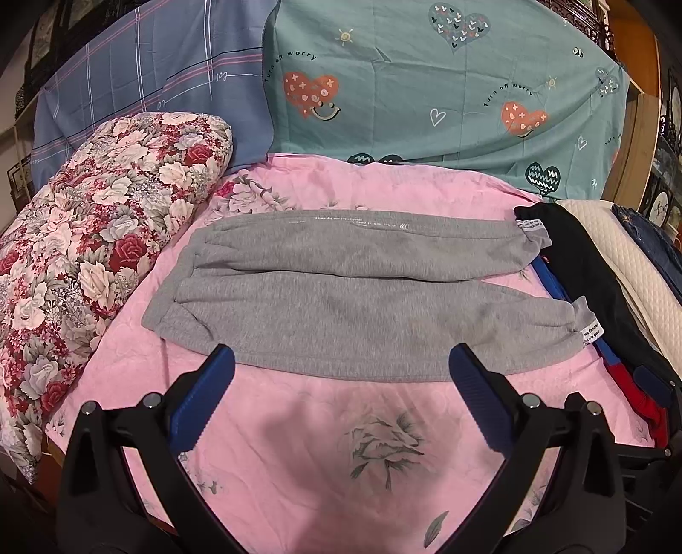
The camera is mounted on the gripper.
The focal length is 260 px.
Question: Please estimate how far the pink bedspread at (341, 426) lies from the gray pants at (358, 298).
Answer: roughly 6.7 inches

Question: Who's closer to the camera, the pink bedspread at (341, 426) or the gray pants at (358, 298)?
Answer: The nearer one is the pink bedspread.

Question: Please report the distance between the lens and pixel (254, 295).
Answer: About 13.3 inches.

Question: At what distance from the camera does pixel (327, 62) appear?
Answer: Depth: 19.3 inches.

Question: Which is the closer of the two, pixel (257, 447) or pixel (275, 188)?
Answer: Pixel (257, 447) is closer to the camera.

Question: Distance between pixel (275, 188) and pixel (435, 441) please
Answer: Somewhere around 22.0 inches.

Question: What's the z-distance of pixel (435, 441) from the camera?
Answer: It's roughly 8.2 inches from the lens.

